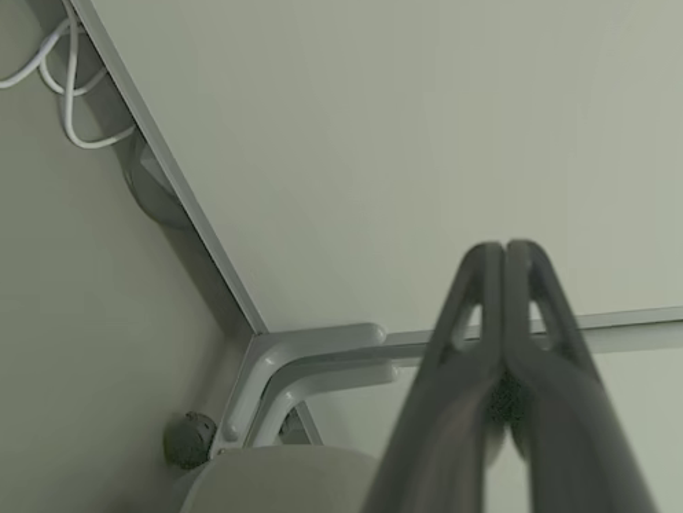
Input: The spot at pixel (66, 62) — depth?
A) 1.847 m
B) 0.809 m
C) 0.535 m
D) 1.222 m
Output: B
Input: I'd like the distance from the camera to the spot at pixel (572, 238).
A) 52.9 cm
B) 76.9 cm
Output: B
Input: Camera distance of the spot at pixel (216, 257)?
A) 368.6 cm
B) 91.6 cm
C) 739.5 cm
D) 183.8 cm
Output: B
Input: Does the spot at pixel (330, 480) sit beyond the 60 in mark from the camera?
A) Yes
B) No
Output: B
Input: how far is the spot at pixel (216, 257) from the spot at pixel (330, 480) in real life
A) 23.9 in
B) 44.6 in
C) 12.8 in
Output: C
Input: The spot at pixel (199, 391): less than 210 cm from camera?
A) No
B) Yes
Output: B
